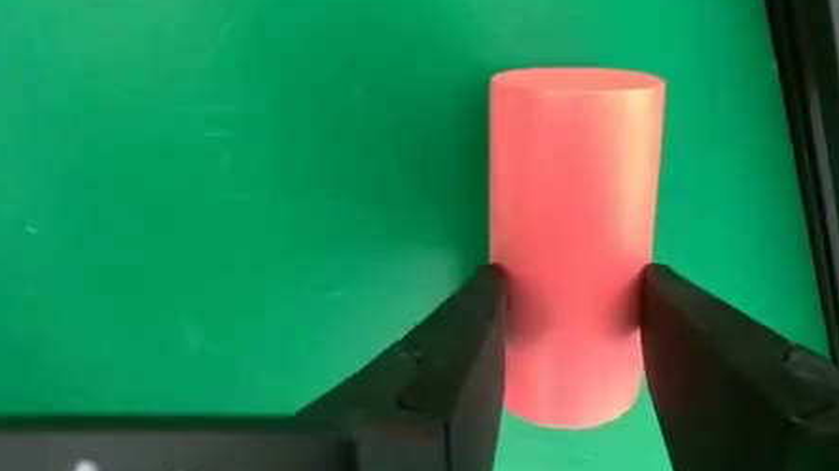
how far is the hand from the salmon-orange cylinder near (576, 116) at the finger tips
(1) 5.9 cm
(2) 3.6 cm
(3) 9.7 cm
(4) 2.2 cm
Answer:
2
